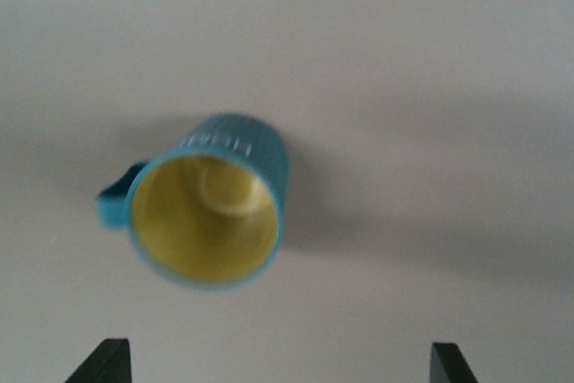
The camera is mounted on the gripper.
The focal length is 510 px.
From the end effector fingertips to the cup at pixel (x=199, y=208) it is 21.3cm.
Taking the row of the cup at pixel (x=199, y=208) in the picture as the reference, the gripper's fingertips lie below it.
